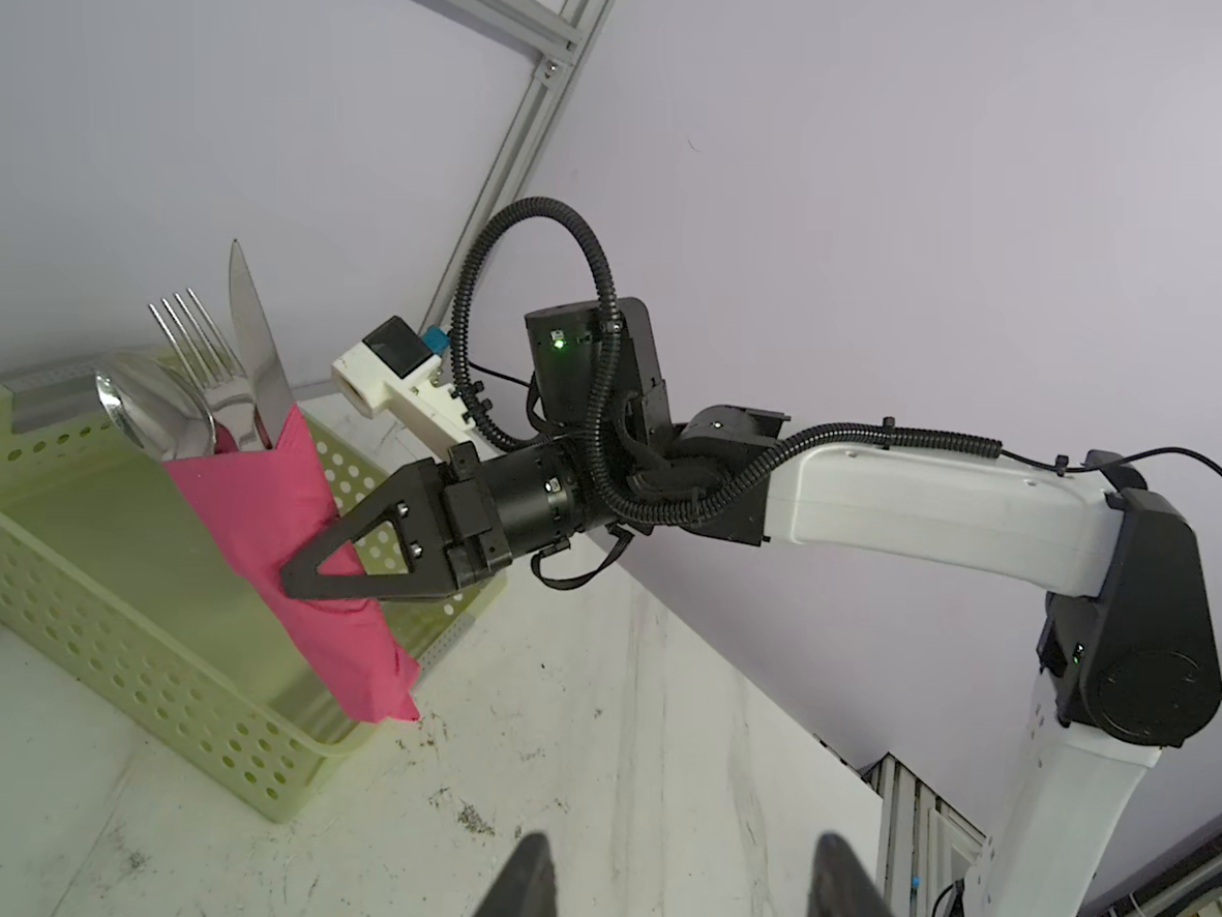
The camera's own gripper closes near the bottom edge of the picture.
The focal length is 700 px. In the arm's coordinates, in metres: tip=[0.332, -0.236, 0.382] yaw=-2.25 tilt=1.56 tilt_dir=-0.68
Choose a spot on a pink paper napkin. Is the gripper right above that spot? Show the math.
Pink paper napkin: at (300, 510)
Spot straight below the gripper: below the picture
Error right in the picture ~ -0.120 m
Error up in the picture ~ 0.257 m
Picture right, in the arm's axes = (cos(yaw), sin(yaw)) = (cos(-2.25), sin(-2.25)) = (-0.628, -0.778)
Picture up, in the arm's axes = (-sin(yaw), cos(yaw)) = (0.778, -0.628)
Move = error right * picture right + error up * picture up = -0.120 * (-0.628, -0.778) + 0.257 * (0.778, -0.628) = (0.275, -0.068) m
New position = tip + move = (0.332, -0.236) + (0.275, -0.068) = (0.607, -0.304) m
Distance to move = sqrt(0.275**2 + (-0.068)**2) = 0.283 m
Lined up (within 0.02 m)? 0.283 >= 0.02, so no
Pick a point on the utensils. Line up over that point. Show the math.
Utensils: at (199, 393)
Spot straight below the gripper: below the picture
Error right in the picture ~ -0.189 m
Error up in the picture ~ 0.279 m
Picture right, in the arm's axes = (cos(yaw), sin(yaw)) = (cos(-2.25), sin(-2.25)) = (-0.628, -0.778)
Picture up, in the arm's axes = (-sin(yaw), cos(yaw)) = (0.778, -0.628)
Move = error right * picture right + error up * picture up = -0.189 * (-0.628, -0.778) + 0.279 * (0.778, -0.628) = (0.336, -0.028) m
New position = tip + move = (0.332, -0.236) + (0.336, -0.028) = (0.668, -0.264) m
Distance to move = sqrt(0.336**2 + (-0.028)**2) = 0.337 m
Lined up before moving (within 0.02 m)? 0.337 >= 0.02, so no
